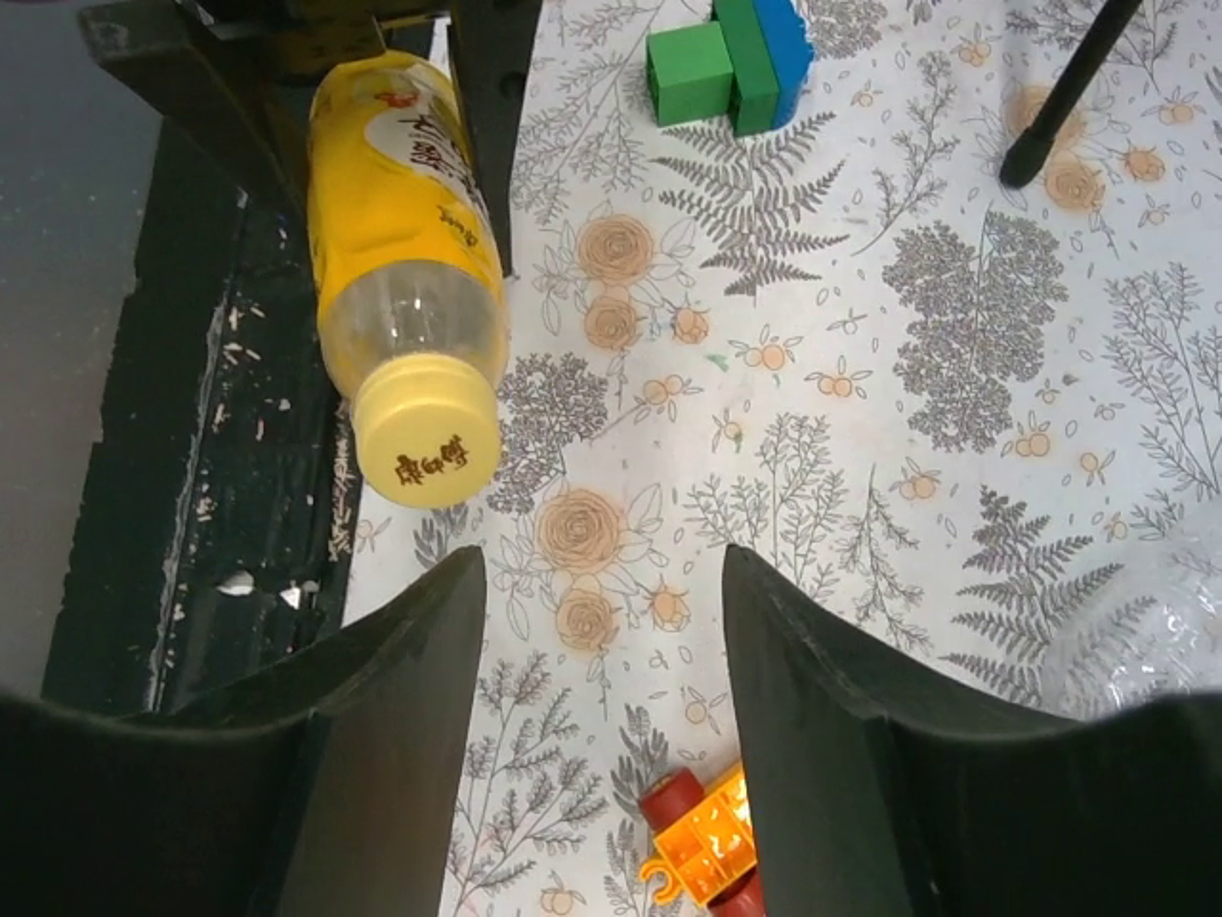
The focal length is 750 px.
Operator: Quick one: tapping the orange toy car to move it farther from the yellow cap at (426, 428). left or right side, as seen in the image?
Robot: left
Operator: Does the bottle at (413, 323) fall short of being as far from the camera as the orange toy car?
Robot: yes
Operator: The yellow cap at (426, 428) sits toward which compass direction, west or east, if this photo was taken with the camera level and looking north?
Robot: west
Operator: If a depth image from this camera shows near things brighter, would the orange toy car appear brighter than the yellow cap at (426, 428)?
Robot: no
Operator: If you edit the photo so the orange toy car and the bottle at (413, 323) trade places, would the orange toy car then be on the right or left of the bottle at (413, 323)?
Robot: left
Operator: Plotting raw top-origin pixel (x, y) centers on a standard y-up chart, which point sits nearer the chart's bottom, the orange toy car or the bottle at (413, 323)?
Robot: the bottle
